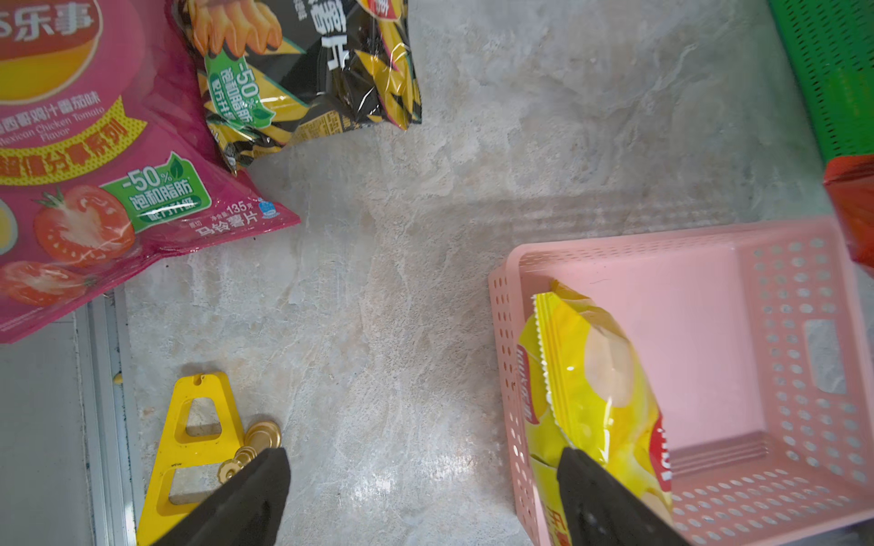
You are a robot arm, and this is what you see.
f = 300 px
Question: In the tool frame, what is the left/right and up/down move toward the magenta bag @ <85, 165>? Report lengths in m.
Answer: 0.224 to the left, 0.064 up

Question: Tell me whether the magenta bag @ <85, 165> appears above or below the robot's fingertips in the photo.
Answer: Above.

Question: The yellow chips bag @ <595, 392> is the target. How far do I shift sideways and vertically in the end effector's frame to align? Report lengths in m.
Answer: 0.082 to the right, 0.021 down

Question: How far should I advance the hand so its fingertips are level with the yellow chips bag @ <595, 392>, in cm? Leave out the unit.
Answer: 4.6

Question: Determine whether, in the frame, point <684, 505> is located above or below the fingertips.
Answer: Below.

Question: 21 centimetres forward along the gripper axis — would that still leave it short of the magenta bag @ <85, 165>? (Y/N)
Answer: N.

